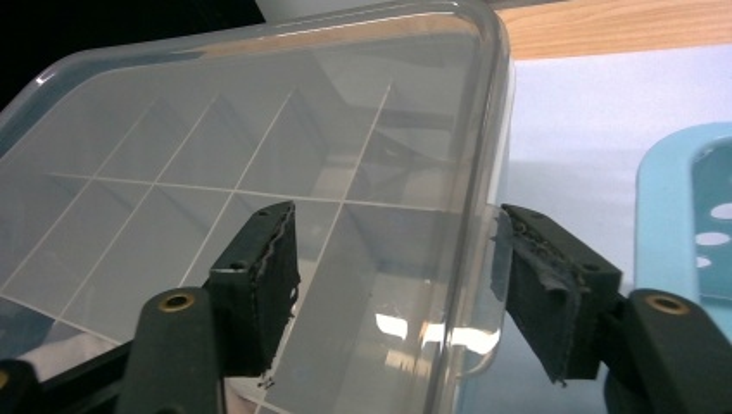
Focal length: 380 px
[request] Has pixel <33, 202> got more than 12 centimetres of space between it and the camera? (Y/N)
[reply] Y
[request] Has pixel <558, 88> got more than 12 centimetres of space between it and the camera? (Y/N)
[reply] Y
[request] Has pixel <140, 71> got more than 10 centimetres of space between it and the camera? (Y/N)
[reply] Y
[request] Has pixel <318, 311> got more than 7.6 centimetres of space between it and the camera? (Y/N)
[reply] Y
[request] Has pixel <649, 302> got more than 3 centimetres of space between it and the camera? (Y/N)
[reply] Y
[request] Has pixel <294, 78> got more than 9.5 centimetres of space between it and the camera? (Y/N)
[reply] Y
